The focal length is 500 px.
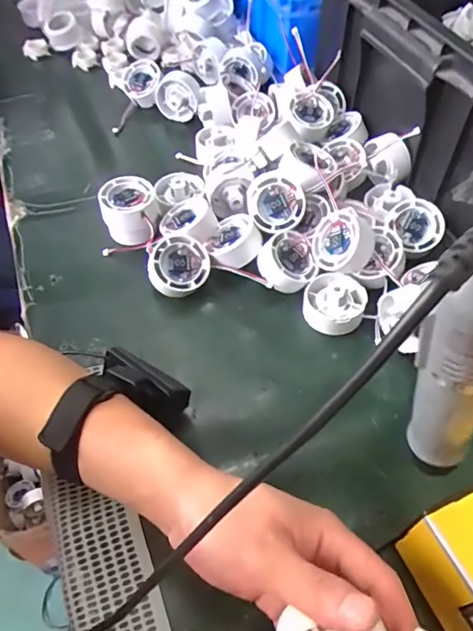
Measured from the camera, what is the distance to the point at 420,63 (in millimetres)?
445

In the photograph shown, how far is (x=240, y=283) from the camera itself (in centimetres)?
46.7

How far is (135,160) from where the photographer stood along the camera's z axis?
675 mm

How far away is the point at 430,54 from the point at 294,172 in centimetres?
15.2

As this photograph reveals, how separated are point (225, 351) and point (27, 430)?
17.1 centimetres

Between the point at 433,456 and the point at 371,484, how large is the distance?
101 mm

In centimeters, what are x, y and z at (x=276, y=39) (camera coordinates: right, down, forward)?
(5.4, -36.9, 66.6)

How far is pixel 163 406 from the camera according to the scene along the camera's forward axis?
0.373 metres

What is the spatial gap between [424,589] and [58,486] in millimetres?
245

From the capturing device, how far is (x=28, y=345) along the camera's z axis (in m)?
0.363

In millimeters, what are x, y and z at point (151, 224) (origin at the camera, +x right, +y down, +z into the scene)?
(-82, -88, 483)

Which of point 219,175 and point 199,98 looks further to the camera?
point 199,98

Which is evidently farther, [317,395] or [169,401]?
[317,395]

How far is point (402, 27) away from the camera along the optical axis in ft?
1.521

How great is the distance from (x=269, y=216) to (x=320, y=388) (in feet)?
0.549

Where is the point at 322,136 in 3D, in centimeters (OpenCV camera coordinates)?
(9.9, -20.6, 57.1)

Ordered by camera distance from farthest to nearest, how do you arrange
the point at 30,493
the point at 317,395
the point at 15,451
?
the point at 30,493
the point at 317,395
the point at 15,451

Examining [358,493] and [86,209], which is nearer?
[358,493]

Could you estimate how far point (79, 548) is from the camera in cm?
33.0

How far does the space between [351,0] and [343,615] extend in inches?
22.27

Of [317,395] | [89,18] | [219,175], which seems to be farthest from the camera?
[89,18]

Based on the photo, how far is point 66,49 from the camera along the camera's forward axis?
741mm

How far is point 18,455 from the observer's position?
344mm
